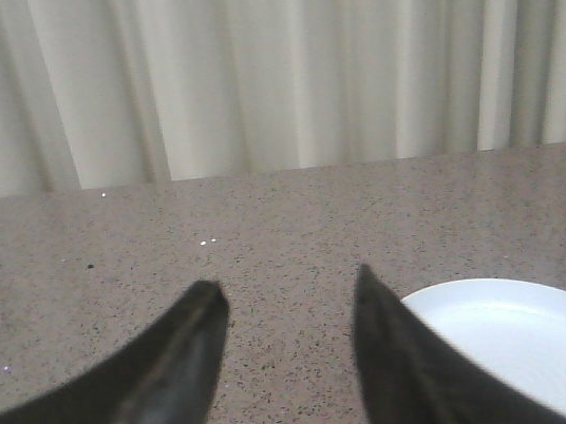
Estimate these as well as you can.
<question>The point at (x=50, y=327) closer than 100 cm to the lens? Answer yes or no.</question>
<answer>Yes.</answer>
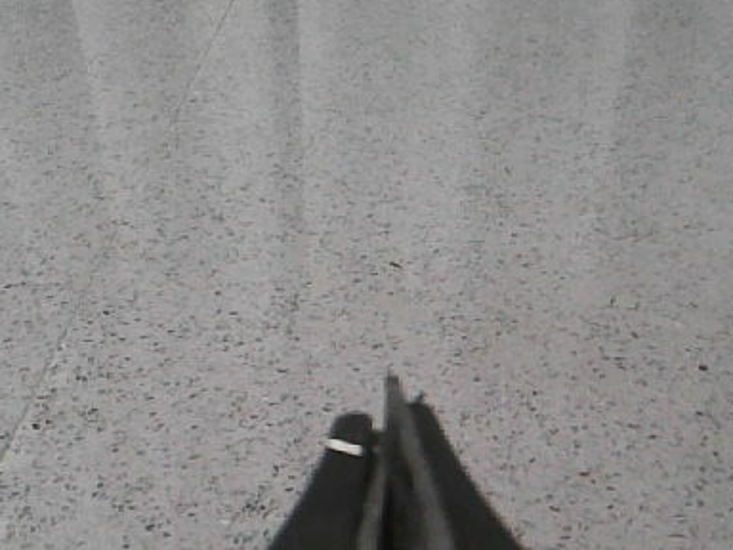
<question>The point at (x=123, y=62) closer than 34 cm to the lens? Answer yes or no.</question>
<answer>No.</answer>
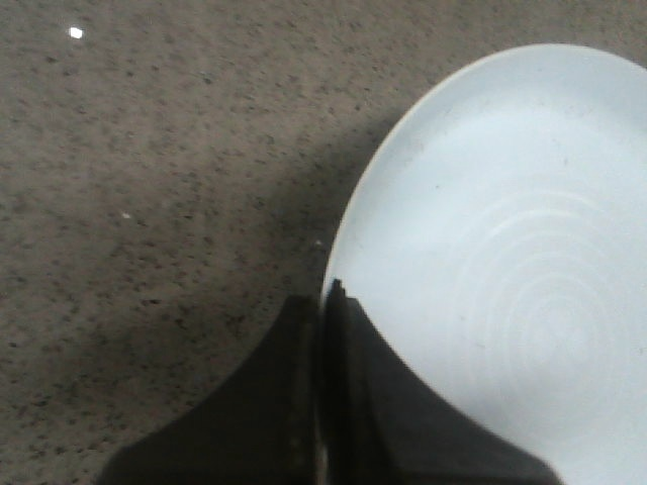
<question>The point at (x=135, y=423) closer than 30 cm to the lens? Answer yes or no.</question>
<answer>Yes.</answer>
